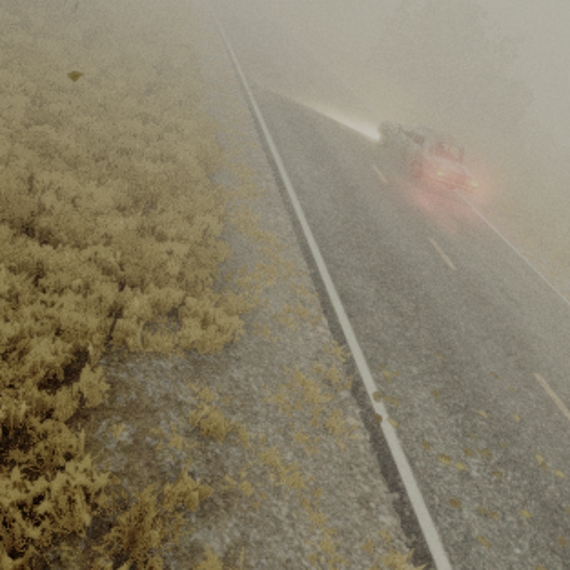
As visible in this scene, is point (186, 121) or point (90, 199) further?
point (186, 121)

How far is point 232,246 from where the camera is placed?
10.9 metres

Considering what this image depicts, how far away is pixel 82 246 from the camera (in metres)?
8.42

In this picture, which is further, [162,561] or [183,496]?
[183,496]

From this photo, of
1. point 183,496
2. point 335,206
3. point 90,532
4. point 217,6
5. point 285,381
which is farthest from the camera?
point 217,6

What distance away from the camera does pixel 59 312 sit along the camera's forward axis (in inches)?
271

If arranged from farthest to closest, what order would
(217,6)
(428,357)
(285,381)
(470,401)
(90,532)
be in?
(217,6) → (428,357) → (470,401) → (285,381) → (90,532)

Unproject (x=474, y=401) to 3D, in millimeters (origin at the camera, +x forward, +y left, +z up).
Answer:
(9431, -2727, -1723)

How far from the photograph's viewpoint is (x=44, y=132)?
10.6 metres

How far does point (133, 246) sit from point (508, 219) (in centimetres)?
1602

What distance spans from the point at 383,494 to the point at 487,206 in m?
16.8

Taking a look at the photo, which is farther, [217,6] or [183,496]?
[217,6]

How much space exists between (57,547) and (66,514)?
0.94 ft

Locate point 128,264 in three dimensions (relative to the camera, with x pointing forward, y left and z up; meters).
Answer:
(8.13, 2.28, 0.30)

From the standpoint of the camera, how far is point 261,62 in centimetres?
2811

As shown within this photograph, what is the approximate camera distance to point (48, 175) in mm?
9746

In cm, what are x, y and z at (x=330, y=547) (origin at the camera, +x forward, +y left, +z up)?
(602, -40, -259)

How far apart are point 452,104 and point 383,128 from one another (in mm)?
21802

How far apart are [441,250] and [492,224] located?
19.6 feet

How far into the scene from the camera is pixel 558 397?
10.7 meters

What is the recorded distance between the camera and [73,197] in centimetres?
969

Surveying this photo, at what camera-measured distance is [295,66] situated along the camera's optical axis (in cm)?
3096

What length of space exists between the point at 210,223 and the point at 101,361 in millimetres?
3947
